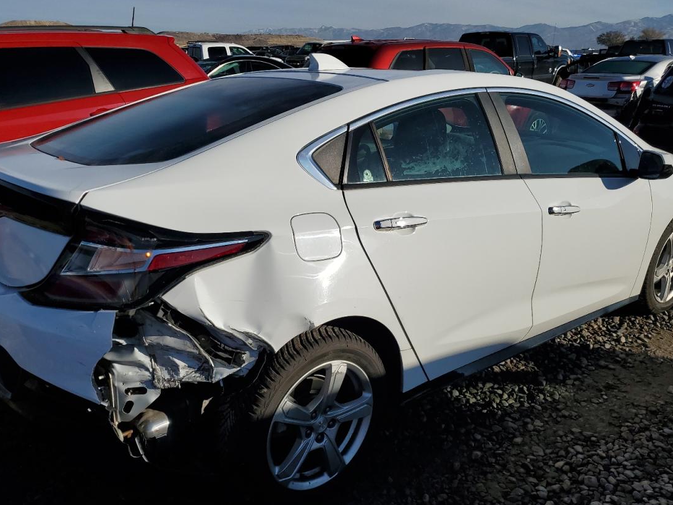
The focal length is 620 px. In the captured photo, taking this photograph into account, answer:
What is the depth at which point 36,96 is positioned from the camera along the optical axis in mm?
5106

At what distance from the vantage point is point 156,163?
2161 mm

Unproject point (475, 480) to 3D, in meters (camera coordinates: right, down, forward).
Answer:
(0.60, 0.98, 2.65)

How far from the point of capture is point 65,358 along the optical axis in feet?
6.22

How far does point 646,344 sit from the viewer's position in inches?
154

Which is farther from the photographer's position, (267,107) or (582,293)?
(582,293)

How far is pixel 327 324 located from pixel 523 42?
15.3 metres

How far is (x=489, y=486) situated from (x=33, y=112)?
14.7 ft

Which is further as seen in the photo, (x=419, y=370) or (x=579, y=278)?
(x=579, y=278)

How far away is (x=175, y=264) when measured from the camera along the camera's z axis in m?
1.91

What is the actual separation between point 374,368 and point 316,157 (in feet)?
2.81

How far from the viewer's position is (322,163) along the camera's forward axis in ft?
7.67

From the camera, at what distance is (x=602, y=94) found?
1211cm

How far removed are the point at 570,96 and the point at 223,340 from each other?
2477 millimetres

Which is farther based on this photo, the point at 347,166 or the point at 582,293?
the point at 582,293

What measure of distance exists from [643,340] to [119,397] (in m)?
3.34

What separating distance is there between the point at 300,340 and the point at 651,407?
2114mm

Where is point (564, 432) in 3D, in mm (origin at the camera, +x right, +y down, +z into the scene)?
(1107, 877, 2998)

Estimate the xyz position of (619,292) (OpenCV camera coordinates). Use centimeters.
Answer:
(168, 23, 368)

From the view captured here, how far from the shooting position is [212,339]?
201 centimetres

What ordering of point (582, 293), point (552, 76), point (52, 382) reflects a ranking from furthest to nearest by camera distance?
point (552, 76)
point (582, 293)
point (52, 382)

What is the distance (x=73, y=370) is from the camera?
1.89 m

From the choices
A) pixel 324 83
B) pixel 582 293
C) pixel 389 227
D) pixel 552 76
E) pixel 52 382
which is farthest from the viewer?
pixel 552 76
